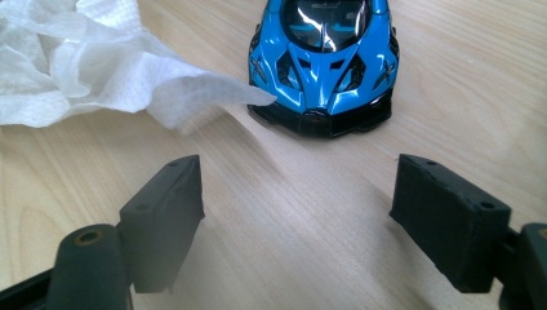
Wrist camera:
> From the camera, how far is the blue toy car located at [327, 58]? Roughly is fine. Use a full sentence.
The image puts the blue toy car located at [327, 58] at a depth of 12 centimeters.
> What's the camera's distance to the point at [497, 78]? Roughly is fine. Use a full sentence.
The point at [497, 78] sits 14 centimeters from the camera.
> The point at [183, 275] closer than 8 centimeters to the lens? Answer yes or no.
No
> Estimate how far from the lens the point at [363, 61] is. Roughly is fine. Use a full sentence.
In camera coordinates, the point at [363, 61] has a depth of 12 centimeters.
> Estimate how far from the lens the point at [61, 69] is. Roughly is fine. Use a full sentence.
The camera sees the point at [61, 69] at a depth of 12 centimeters.
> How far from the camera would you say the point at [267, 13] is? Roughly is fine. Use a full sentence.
The camera is separated from the point at [267, 13] by 14 centimeters.
